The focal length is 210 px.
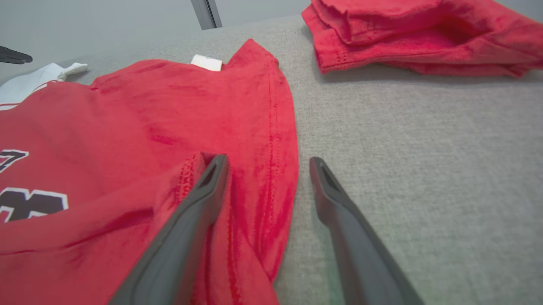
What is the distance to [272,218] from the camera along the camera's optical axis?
0.10m

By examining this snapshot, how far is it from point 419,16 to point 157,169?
0.19 m

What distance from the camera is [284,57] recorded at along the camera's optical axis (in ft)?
0.65

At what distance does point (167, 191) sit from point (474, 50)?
0.20 m

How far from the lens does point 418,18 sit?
5.03 inches

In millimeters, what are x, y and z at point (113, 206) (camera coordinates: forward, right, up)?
(98, -76, -27)

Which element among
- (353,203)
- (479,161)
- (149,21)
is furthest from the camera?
(149,21)

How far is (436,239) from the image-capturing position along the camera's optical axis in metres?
0.09

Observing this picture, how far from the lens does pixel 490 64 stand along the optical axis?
135 millimetres

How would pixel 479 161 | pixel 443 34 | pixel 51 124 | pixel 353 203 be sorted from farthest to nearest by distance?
pixel 51 124 → pixel 443 34 → pixel 479 161 → pixel 353 203

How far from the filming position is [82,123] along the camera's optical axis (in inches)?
6.32

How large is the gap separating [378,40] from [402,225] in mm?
120

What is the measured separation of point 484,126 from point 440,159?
0.04m

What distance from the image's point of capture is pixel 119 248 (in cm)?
9.3

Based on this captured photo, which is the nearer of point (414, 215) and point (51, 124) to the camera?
point (414, 215)

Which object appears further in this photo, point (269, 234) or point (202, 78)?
point (202, 78)

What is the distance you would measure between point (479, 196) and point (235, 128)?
138mm

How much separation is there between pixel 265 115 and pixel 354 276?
0.10 m

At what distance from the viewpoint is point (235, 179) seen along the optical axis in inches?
4.55

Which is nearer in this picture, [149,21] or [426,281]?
[426,281]

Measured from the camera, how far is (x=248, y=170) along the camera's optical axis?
0.12 metres

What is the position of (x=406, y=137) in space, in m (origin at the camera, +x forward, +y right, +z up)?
(0.122, 0.080, 0.008)

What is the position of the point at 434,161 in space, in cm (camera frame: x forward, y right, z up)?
(11.1, 8.8, -0.6)
